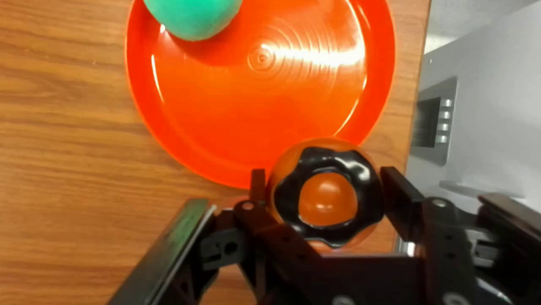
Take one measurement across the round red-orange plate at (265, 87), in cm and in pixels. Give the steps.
Real span ≈ 18.4 cm
Opposite edges: (132, 93), (387, 93)
Apparent span = 387 - 132 = 255 px
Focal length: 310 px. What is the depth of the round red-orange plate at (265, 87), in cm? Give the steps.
Depth = focal length · real span / apparent span = 310 · 18.4 / 255 = 22.4 cm
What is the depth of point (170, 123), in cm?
23.1
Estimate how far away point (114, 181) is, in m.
0.239
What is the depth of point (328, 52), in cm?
23.9
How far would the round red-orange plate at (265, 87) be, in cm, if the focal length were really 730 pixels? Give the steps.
Depth = focal length · real span / apparent span = 730 · 18.4 / 255 = 52.7 cm
